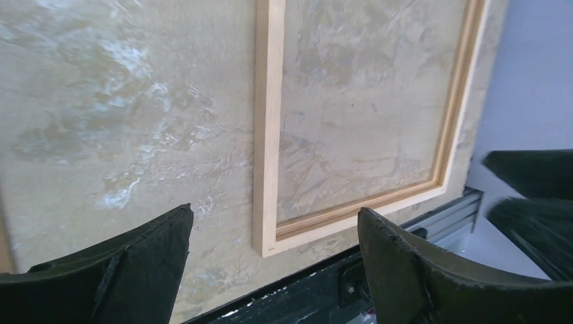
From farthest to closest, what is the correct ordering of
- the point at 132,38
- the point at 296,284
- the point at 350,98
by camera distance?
the point at 296,284, the point at 350,98, the point at 132,38

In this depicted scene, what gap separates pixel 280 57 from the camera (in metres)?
0.232

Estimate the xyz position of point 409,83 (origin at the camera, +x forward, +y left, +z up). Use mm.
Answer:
(366, -149, 103)

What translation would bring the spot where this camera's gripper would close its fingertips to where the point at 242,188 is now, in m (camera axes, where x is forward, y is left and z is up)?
(0.124, 0.037, 0.002)

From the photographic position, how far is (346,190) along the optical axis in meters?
0.357

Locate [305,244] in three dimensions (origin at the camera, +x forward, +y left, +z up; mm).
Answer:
(343, -17, -95)

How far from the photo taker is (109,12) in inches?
7.05

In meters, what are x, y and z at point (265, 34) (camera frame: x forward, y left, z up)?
(0.223, 0.019, 0.101)

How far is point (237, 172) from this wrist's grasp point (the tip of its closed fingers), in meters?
0.124

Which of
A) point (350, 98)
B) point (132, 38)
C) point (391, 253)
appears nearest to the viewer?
point (391, 253)

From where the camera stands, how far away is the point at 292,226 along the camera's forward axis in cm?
31.7

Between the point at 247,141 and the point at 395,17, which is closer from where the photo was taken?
the point at 247,141

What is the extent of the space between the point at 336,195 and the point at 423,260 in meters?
0.269

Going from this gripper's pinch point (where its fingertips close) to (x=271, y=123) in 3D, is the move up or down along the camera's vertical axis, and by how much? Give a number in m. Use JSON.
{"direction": "up", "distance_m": 0.059}

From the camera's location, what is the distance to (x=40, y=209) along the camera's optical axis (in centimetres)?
18.8

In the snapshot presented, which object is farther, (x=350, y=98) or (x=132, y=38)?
(x=350, y=98)

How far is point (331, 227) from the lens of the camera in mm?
335

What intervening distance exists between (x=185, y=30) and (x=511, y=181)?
0.854ft

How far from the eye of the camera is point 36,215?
0.187m

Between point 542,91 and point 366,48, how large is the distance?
0.386 m

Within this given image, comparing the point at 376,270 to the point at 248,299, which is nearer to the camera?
the point at 376,270

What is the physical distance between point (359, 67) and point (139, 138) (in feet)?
0.740

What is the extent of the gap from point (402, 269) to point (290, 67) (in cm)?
21.4

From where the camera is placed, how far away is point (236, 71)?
236mm

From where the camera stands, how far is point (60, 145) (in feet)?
0.604

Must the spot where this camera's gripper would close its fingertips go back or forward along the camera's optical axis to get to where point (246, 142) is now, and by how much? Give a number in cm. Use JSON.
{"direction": "forward", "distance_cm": 11.2}

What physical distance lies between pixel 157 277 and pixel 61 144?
0.137 meters
